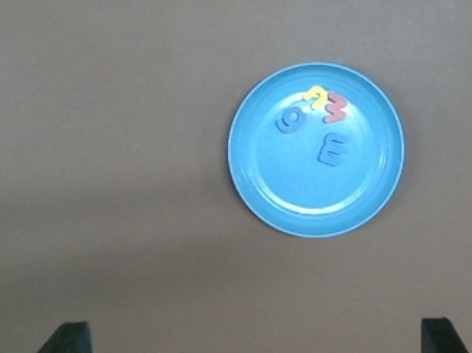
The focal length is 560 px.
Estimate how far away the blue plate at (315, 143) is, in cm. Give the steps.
Actual span ≈ 19.6 cm
Opposite edges: (228, 150), (403, 150)
Span in pixels = 403 - 228 = 175 px
Distance = focal length × actual span / span in pixels = 560 × 19.6 / 175 = 62.7 cm
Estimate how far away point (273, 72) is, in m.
0.644
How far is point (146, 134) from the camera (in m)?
0.641
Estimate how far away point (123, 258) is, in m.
0.648
